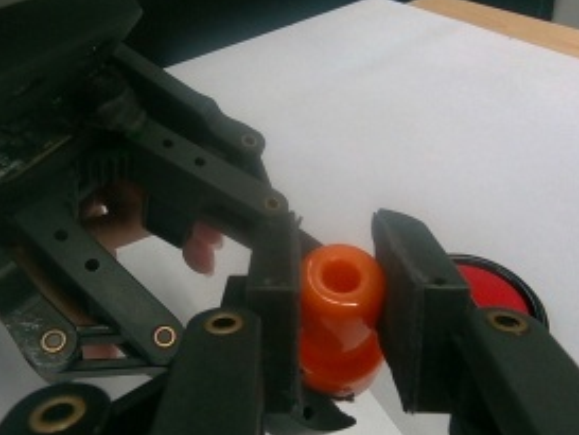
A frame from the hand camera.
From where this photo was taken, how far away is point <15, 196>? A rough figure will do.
Approx. 10 cm
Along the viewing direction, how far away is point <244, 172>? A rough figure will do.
Approx. 13 cm
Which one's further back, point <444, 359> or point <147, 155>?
Point <147, 155>
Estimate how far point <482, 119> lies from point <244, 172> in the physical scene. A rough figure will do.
Approx. 26 cm
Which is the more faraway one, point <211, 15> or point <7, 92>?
Point <211, 15>
